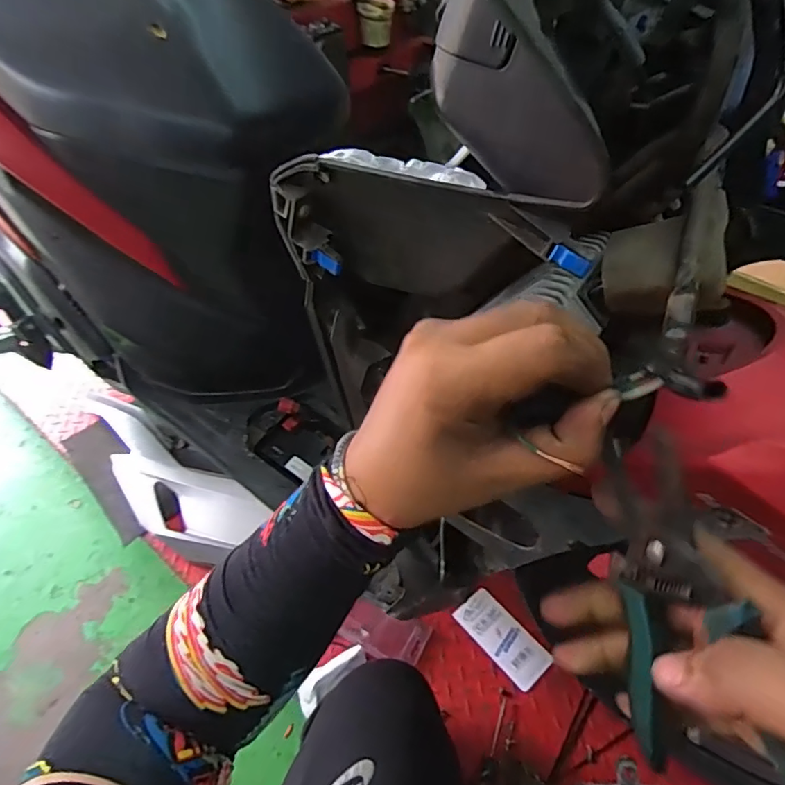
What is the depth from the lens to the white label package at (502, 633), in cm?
83.0
